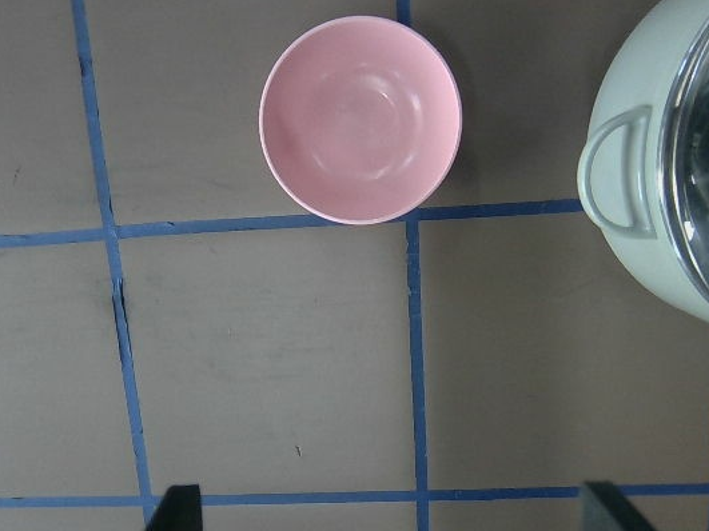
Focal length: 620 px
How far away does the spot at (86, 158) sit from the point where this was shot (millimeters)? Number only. 477
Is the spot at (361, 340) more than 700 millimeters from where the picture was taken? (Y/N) N
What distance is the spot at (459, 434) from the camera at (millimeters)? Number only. 505
